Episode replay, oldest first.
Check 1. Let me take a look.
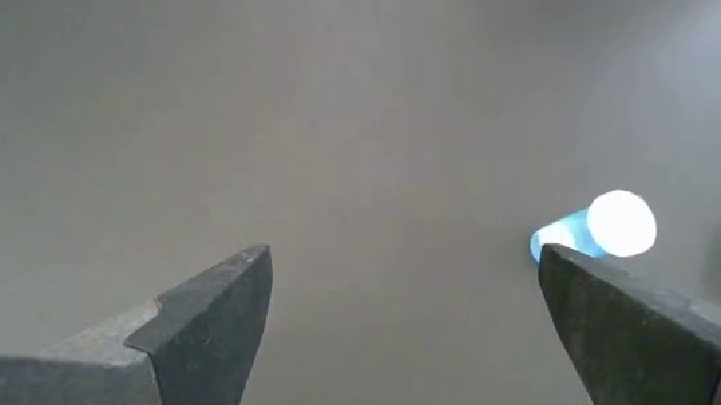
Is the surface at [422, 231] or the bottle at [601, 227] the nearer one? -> The bottle at [601, 227] is closer to the camera.
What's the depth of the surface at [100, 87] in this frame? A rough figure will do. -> Approximately 230 millimetres.
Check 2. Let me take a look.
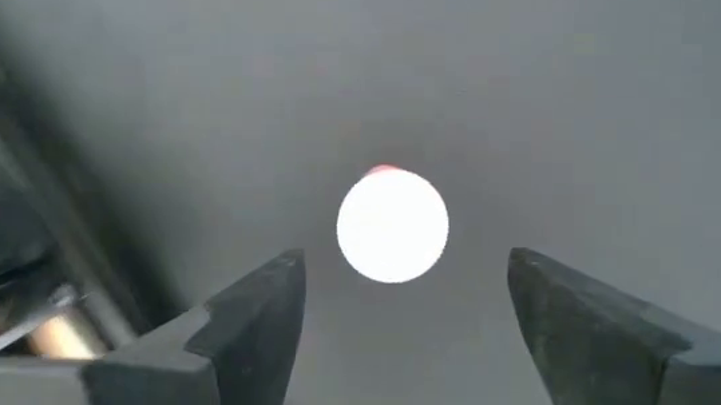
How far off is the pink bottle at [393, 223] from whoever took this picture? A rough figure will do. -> Looks like 103 millimetres.
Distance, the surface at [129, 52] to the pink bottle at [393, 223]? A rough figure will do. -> I get 124 millimetres.
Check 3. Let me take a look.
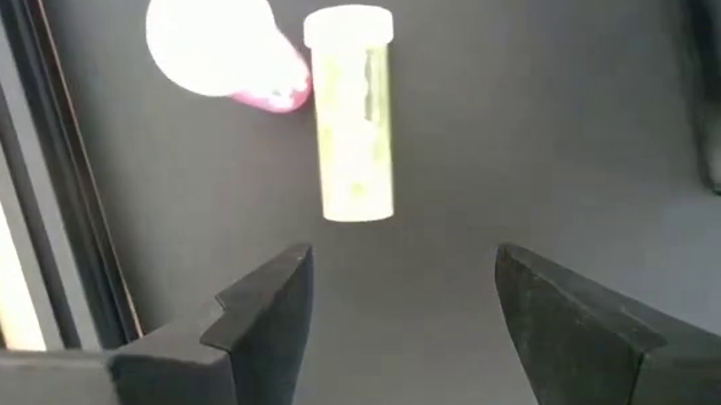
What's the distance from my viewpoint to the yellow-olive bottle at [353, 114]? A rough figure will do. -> The depth is 134 millimetres.
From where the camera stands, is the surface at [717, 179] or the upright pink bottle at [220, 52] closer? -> The upright pink bottle at [220, 52] is the nearer one.
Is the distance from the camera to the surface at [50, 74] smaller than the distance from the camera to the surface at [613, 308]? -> No.
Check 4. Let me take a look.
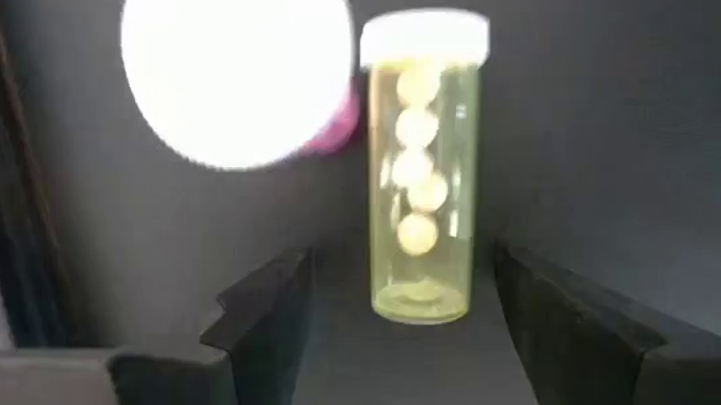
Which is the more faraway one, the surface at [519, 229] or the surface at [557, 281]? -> I think the surface at [519, 229].
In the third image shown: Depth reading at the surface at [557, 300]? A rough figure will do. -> Depth: 77 millimetres.
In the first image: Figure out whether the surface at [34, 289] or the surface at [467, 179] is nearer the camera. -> Going with the surface at [34, 289].
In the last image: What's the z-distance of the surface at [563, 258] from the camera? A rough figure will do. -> 111 millimetres from the camera.
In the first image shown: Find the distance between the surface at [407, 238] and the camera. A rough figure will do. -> 232 millimetres from the camera.
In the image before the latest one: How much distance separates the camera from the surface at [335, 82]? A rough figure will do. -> It's 131 millimetres away.
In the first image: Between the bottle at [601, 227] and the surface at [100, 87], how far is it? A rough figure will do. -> About 257 millimetres, straight-line.
